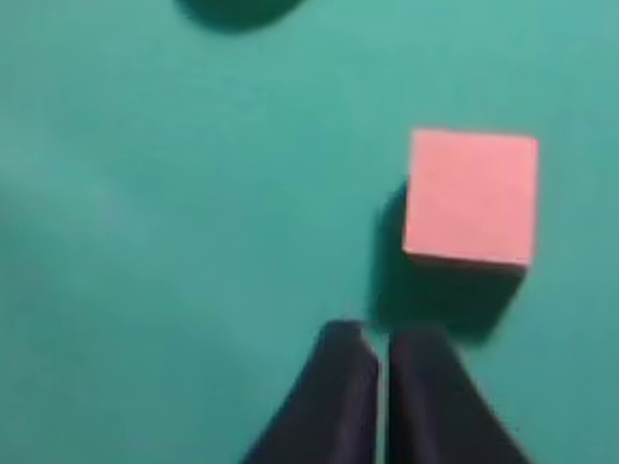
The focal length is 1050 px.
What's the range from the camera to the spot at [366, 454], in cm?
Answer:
It's about 9.4 cm away.
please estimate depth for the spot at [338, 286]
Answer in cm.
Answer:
Maybe 29.0 cm.
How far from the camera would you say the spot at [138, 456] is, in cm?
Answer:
I'd estimate 29.0 cm.
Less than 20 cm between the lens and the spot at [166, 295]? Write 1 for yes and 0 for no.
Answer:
0
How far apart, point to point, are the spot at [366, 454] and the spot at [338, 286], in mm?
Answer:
~196 mm
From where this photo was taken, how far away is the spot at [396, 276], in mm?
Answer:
Close to 288 mm.
